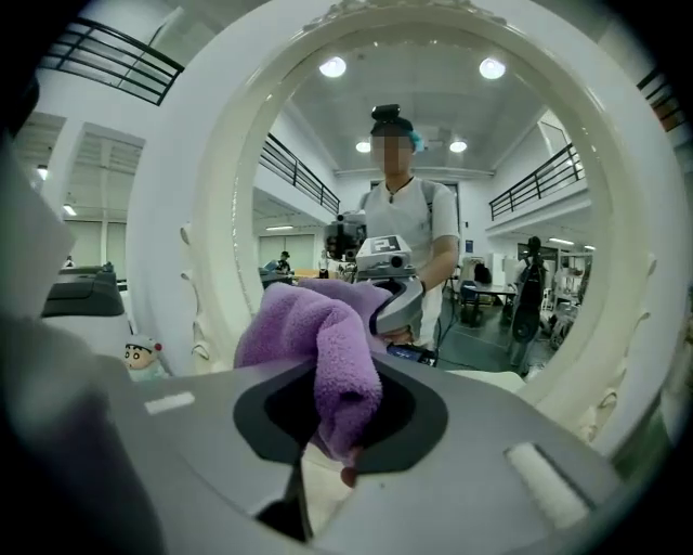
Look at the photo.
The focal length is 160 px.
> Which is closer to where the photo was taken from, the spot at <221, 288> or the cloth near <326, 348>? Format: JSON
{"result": "cloth near <326, 348>"}
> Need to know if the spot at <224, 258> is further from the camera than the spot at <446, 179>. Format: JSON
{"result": false}
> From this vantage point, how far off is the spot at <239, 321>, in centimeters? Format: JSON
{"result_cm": 16.3}
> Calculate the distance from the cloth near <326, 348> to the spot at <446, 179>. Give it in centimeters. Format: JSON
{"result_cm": 717.0}
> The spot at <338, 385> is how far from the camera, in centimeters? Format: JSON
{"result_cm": 6.9}
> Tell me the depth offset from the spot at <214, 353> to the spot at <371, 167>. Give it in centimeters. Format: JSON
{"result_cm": 547.7}
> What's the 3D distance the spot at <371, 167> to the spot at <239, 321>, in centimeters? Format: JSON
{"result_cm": 693.2}
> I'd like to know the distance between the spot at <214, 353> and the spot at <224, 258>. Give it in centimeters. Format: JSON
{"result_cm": 13.1}
